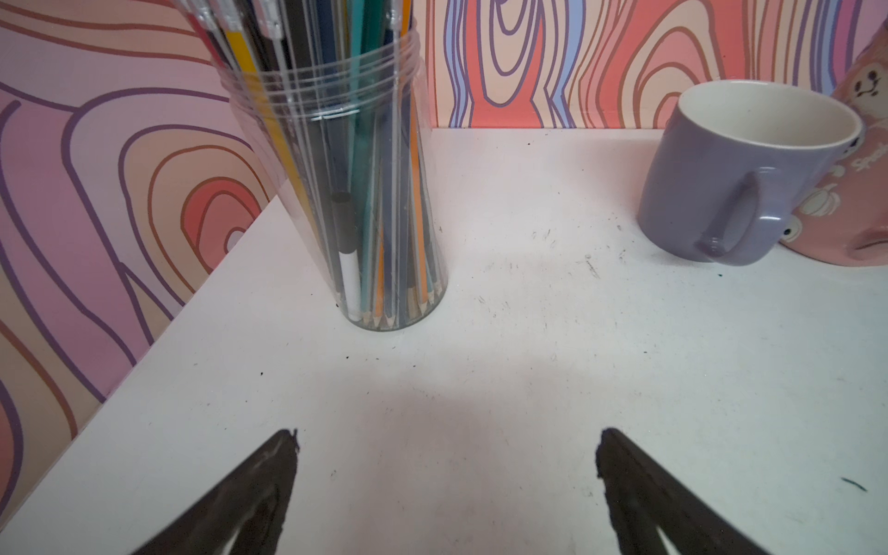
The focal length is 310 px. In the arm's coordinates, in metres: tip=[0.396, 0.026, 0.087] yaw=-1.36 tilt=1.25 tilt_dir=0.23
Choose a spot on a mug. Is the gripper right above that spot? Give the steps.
Mug: pixel (747, 124)
Going straight down, the gripper lands at: (454, 506)
Error right in the image ≈ 0.217 m
Error up in the image ≈ 0.192 m
Image right, in the arm's axes = (cos(yaw), sin(yaw)) = (cos(-1.36), sin(-1.36)) = (0.209, -0.978)
Image up, in the arm's axes = (-sin(yaw), cos(yaw)) = (0.978, 0.209)
Move = error right × image right + error up × image up = 0.217 × (0.209, -0.978) + 0.192 × (0.978, 0.209) = (0.233, -0.172) m
New position = tip + move = (0.396, 0.026) + (0.233, -0.172) = (0.629, -0.146) m
Length of the move = √(0.233² + (-0.172)²) = 0.290 m
Lined up (within 0.02 m)? 0.290 ≥ 0.02, so no
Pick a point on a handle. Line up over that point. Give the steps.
Handle: pixel (769, 222)
Going straight down, the gripper lands at: (454, 506)
Error right in the image ≈ 0.166 m
Error up in the image ≈ 0.095 m
Image right, in the arm's axes = (cos(yaw), sin(yaw)) = (cos(-1.36), sin(-1.36)) = (0.209, -0.978)
Image up, in the arm's axes = (-sin(yaw), cos(yaw)) = (0.978, 0.209)
Move = error right × image right + error up × image up = 0.166 × (0.209, -0.978) + 0.095 × (0.978, 0.209) = (0.128, -0.142) m
New position = tip + move = (0.396, 0.026) + (0.128, -0.142) = (0.524, -0.116) m
Length of the move = √(0.128² + (-0.142)²) = 0.191 m
Lined up already (within 0.02 m)? 0.191 ≥ 0.02, so no
